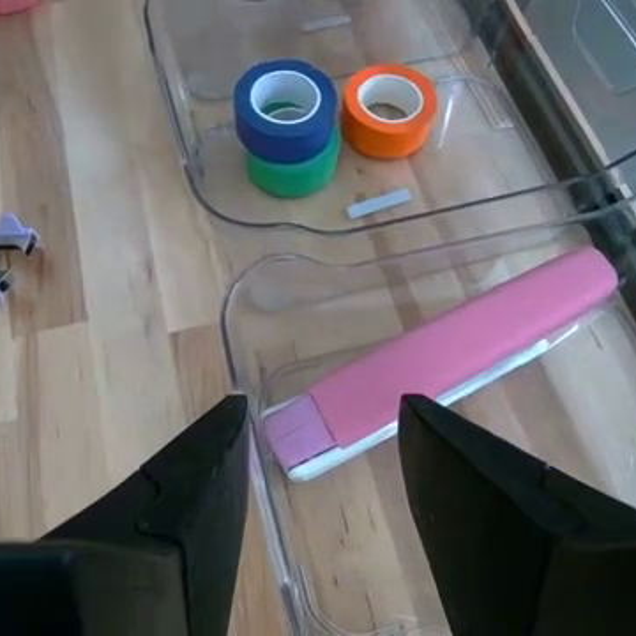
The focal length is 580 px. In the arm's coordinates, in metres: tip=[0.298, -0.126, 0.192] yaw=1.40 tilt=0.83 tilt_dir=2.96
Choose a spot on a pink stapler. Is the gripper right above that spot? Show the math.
Pink stapler: at (504, 327)
Where the gripper would land: (293, 539)
Gap right in the image ≈ 0.093 m
Gap up in the image ≈ 0.081 m
Image right, in the arm's axes = (cos(yaw), sin(yaw)) = (cos(1.40), sin(1.40)) = (0.170, 0.985)
Image up, in the arm's axes = (-sin(yaw), cos(yaw)) = (-0.985, 0.170)
Move = gap right * image right + gap up * image up = 0.093 * (0.170, 0.985) + 0.081 * (-0.985, 0.170) = (-0.064, 0.105) m
Goal = tip + move = (0.298, -0.126) + (-0.064, 0.105) = (0.234, -0.021) m
Length of the move = sqrt((-0.064)^2 + 0.105^2) = 0.123 m
Lined up (within 0.02 m)? 0.123 >= 0.02, so no
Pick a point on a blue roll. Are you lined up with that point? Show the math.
Blue roll: at (285, 98)
Where the gripper would land: (293, 539)
Gap right in the image ≈ -0.005 m
Gap up in the image ≈ 0.252 m
Image right, in the arm's axes = (cos(yaw), sin(yaw)) = (cos(1.40), sin(1.40)) = (0.170, 0.985)
Image up, in the arm's axes = (-sin(yaw), cos(yaw)) = (-0.985, 0.170)
Move = gap right * image right + gap up * image up = -0.005 * (0.170, 0.985) + 0.252 * (-0.985, 0.170) = (-0.249, 0.038) m
Goal = tip + move = (0.298, -0.126) + (-0.249, 0.038) = (0.049, -0.088) m
Length of the move = sqrt((-0.249)^2 + 0.038^2) = 0.252 m
Lined up (within 0.02 m)? 0.252 >= 0.02, so no
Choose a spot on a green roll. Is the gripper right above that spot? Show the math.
Green roll: at (285, 179)
Where the gripper would land: (293, 539)
Gap right in the image ≈ -0.004 m
Gap up in the image ≈ 0.208 m
Image right, in the arm's axes = (cos(yaw), sin(yaw)) = (cos(1.40), sin(1.40)) = (0.170, 0.985)
Image up, in the arm's axes = (-sin(yaw), cos(yaw)) = (-0.985, 0.170)
Move = gap right * image right + gap up * image up = -0.004 * (0.170, 0.985) + 0.208 * (-0.985, 0.170) = (-0.206, 0.031) m
Goal = tip + move = (0.298, -0.126) + (-0.206, 0.031) = (0.092, -0.095) m
Length of the move = sqrt((-0.206)^2 + 0.031^2) = 0.208 m
Lined up (within 0.02 m)? 0.208 >= 0.02, so no
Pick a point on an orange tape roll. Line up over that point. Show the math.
Orange tape roll: at (391, 85)
Where the gripper would land: (293, 539)
Gap right in the image ≈ 0.067 m
Gap up in the image ≈ 0.283 m
Image right, in the arm's axes = (cos(yaw), sin(yaw)) = (cos(1.40), sin(1.40)) = (0.170, 0.985)
Image up, in the arm's axes = (-sin(yaw), cos(yaw)) = (-0.985, 0.170)
Move = gap right * image right + gap up * image up = 0.067 * (0.170, 0.985) + 0.283 * (-0.985, 0.170) = (-0.267, 0.114) m
Goal = tip + move = (0.298, -0.126) + (-0.267, 0.114) = (0.031, -0.012) m
Length of the move = sqrt((-0.267)^2 + 0.114^2) = 0.290 m
Lined up already (within 0.02 m)? 0.290 >= 0.02, so no
